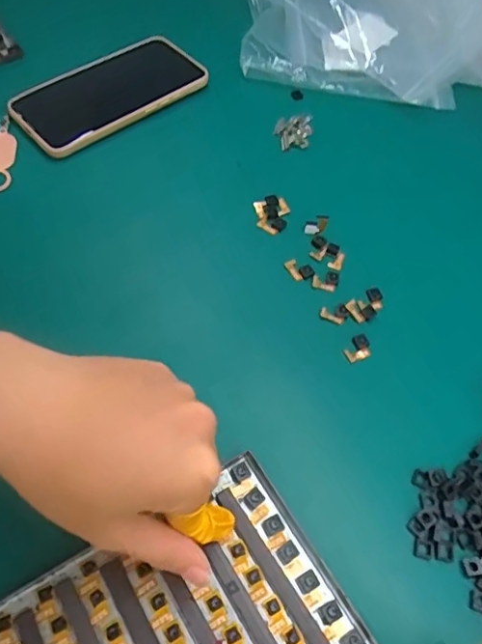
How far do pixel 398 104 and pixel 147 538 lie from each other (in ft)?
1.402

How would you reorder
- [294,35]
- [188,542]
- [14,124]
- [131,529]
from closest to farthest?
1. [131,529]
2. [188,542]
3. [14,124]
4. [294,35]

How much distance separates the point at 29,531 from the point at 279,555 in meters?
0.127

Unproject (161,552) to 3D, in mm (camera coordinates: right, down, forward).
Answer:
(-35, 101, 238)

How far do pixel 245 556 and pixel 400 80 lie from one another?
0.416 meters

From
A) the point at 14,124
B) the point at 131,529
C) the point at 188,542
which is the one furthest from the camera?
the point at 14,124

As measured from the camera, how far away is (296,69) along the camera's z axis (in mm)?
489

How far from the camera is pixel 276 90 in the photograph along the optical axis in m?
0.480

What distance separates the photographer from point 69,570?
0.869 feet

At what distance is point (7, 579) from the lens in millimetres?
260

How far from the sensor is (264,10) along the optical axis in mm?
524

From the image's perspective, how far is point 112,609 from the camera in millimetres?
261

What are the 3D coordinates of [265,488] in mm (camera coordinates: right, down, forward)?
(13, 91, 301)

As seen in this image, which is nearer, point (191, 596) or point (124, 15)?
point (191, 596)

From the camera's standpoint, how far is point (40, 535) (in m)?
0.266

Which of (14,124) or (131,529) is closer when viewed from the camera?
(131,529)

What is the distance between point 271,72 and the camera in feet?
1.601

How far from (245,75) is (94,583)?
42.4 cm

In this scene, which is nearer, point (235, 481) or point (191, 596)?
point (191, 596)

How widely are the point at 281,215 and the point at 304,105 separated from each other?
13.7 cm

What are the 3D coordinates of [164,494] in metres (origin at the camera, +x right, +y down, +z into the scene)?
(-0.031, 0.068, 0.215)

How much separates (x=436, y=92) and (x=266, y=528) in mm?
400

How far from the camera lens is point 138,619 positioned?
0.260m
